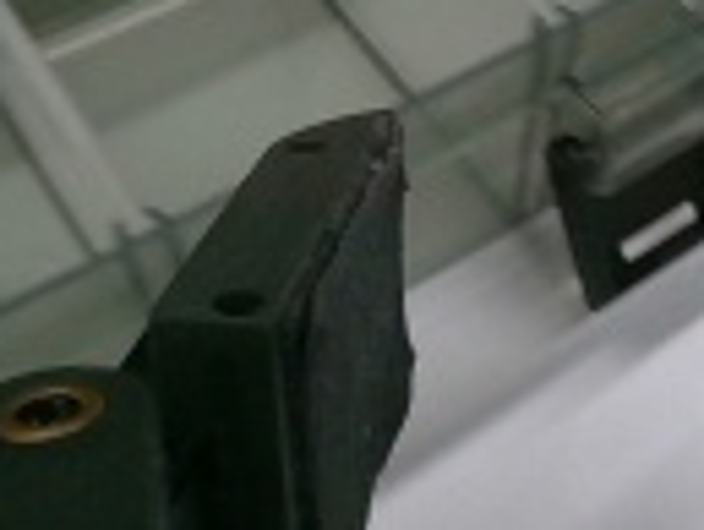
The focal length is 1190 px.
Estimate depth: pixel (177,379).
77 millimeters
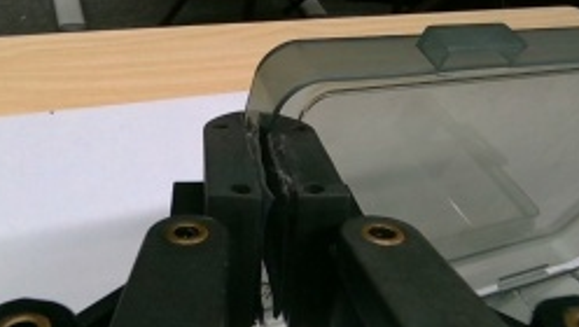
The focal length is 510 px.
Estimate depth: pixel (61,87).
326 millimeters
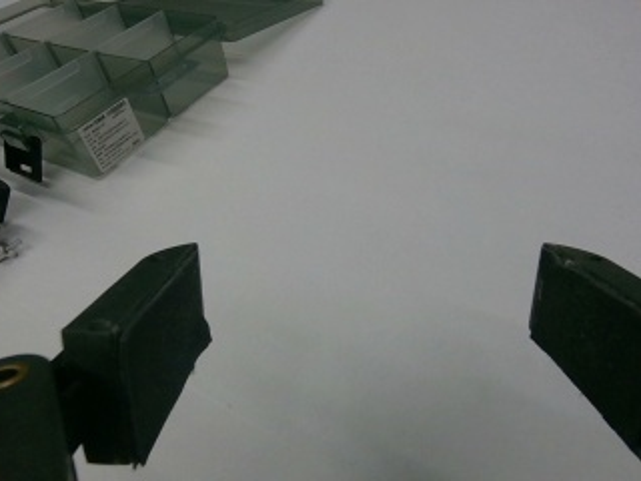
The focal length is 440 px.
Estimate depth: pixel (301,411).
148 millimeters
